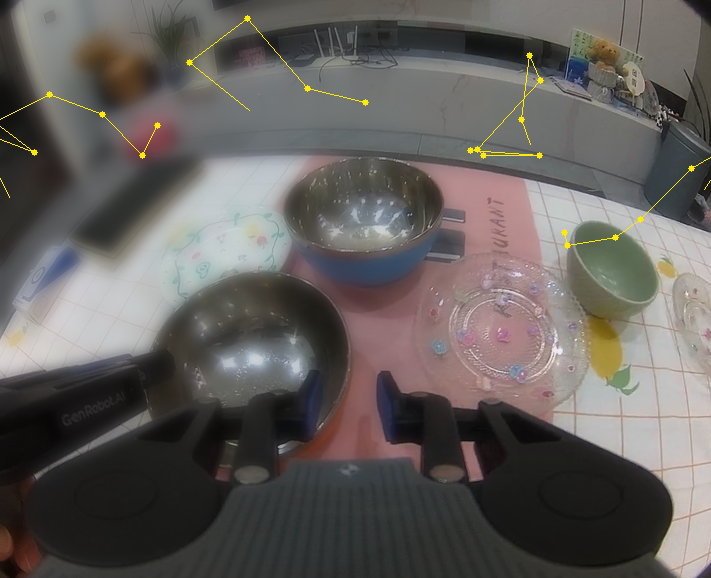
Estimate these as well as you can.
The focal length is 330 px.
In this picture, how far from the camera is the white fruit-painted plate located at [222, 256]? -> 33.2 cm.
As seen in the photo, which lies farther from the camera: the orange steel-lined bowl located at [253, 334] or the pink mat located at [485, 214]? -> The pink mat.
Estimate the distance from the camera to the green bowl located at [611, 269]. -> 25.4 cm.
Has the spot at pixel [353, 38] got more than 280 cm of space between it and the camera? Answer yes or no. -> No.
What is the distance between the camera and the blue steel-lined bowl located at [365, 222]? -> 29.2 cm.
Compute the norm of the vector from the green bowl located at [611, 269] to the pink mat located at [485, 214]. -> 15.6 cm.
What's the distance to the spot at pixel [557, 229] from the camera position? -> 32.5 cm.
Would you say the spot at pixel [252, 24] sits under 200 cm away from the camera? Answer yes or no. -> Yes.
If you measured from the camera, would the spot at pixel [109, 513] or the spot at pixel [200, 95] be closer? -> The spot at pixel [109, 513].
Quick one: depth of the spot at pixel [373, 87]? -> 119.9 cm.
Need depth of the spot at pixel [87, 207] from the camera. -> 136.6 cm.
